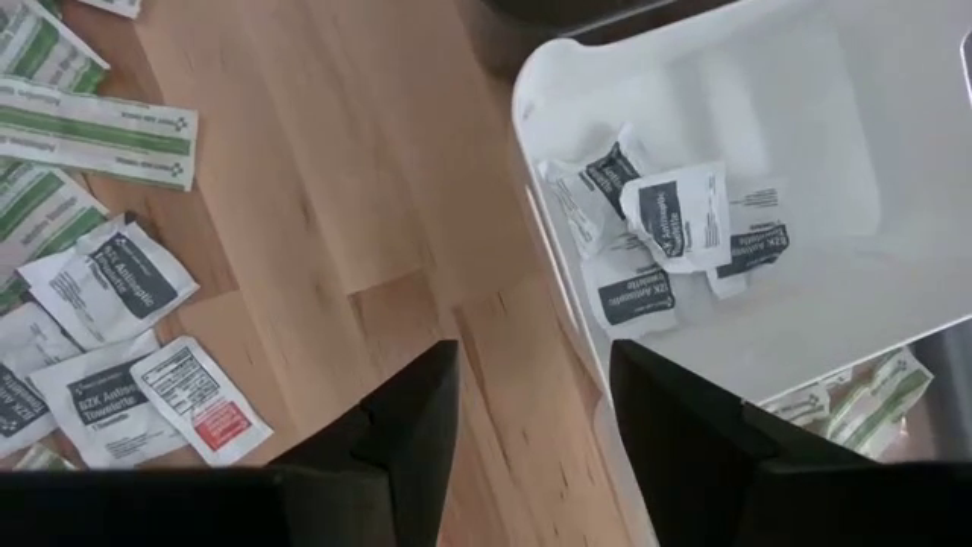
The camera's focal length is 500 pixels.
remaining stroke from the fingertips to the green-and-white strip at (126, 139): 118 millimeters
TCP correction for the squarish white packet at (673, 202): right: 70 millimeters, then up: 7 millimeters
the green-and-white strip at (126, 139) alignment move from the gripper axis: left: 167 millimeters, then up: 37 millimeters
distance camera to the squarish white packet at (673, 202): 226 millimeters
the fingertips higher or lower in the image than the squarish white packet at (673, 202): lower
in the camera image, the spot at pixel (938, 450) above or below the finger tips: below
